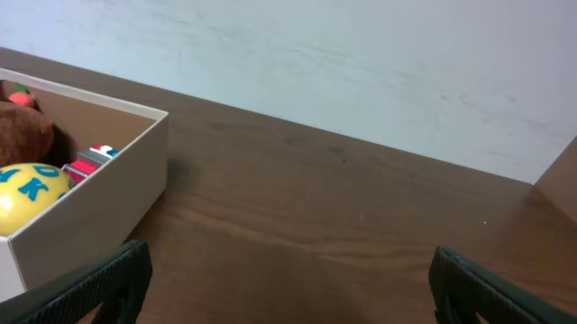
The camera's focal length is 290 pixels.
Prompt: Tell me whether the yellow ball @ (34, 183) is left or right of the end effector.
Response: left

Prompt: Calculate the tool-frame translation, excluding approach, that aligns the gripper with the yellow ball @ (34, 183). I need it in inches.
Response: 6.6 inches to the left, 0.9 inches down

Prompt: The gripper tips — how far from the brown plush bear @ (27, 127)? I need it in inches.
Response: 11.8 inches

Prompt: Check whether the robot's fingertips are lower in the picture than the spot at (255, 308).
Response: no

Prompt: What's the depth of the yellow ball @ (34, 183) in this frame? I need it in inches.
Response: 7.6 inches

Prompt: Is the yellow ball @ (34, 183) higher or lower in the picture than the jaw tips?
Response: higher

